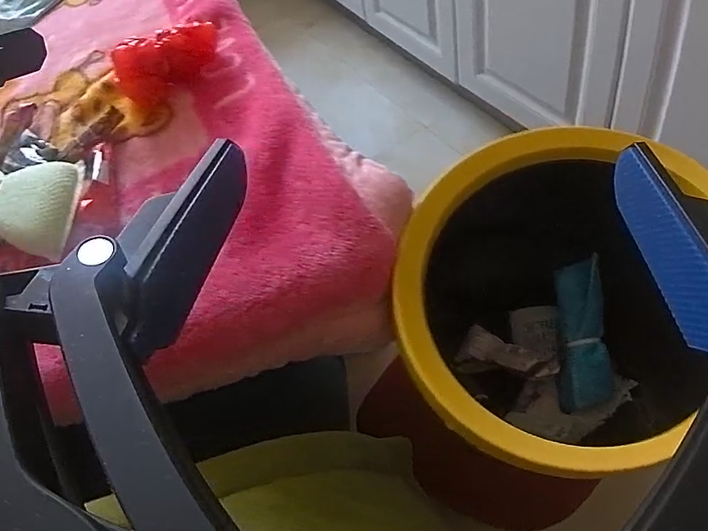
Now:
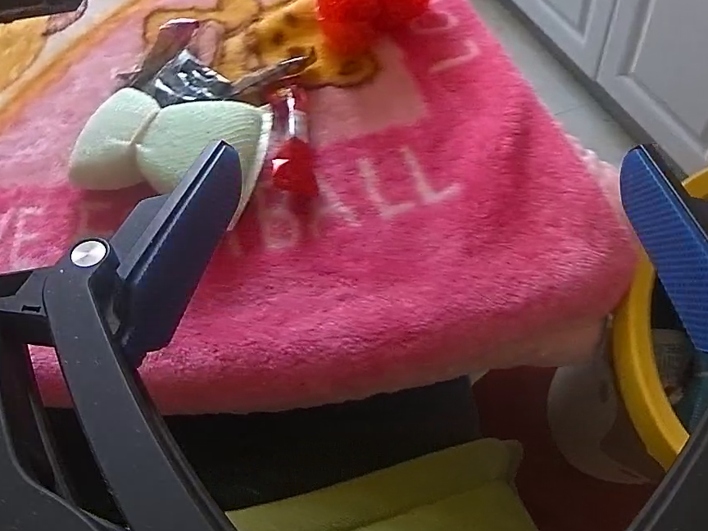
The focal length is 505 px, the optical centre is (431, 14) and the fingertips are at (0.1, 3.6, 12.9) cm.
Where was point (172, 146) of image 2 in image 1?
[11, 203]
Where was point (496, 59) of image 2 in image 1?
[267, 86]
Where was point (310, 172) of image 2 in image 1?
[115, 209]
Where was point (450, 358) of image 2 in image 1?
[231, 349]
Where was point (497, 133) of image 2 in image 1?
[258, 150]
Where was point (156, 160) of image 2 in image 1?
[1, 216]
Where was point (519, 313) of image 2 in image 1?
[276, 302]
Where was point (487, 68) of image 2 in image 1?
[259, 95]
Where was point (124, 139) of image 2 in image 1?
out of view
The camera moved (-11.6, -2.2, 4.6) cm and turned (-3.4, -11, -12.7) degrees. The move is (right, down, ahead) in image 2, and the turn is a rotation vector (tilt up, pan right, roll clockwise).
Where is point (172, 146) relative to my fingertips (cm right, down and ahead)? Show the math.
In image 1: (11, 203)
Lens distortion: too large to triangulate
Depth ~ 25.6 cm
Right of the camera ~ -14.9 cm
Down from the camera ~ 7.6 cm
Offset = (right, down, depth) - fingertips = (-14.9, 7.6, 25.6) - (0.1, 3.6, 12.9) = (-15.0, 4.0, 12.7) cm
Would closing now pinch that exact spot? no
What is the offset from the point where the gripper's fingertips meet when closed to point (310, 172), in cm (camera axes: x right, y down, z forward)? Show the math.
In image 1: (115, 209)
Lens distortion: too large to triangulate
Depth ~ 27.6 cm
Right of the camera ~ -7.0 cm
Down from the camera ~ 9.1 cm
Offset = (right, down, depth) - fingertips = (-7.0, 9.1, 27.6) - (0.1, 3.6, 12.9) = (-7.1, 5.5, 14.7) cm
Would closing now pinch that exact spot? no
